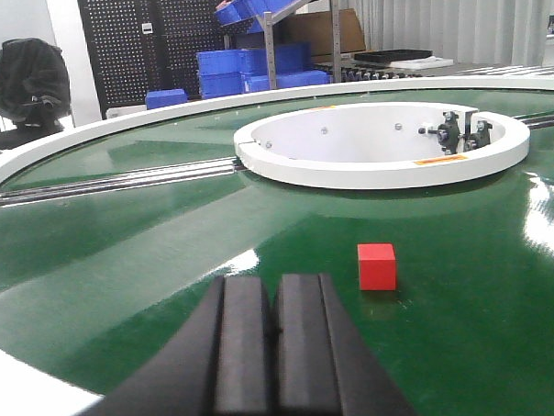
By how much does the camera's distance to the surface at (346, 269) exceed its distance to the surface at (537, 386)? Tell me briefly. 17.2 cm behind.
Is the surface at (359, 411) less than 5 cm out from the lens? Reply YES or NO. NO
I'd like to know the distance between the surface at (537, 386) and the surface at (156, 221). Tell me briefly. Approximately 51.3 cm.
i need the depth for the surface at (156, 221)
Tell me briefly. 67.5 cm.
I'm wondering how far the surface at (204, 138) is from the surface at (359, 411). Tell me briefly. That's roughly 119.7 cm.
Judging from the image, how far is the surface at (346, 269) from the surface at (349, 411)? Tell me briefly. ~43.2 cm
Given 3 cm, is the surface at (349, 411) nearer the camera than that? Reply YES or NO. NO
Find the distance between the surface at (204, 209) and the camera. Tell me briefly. About 70.5 cm.
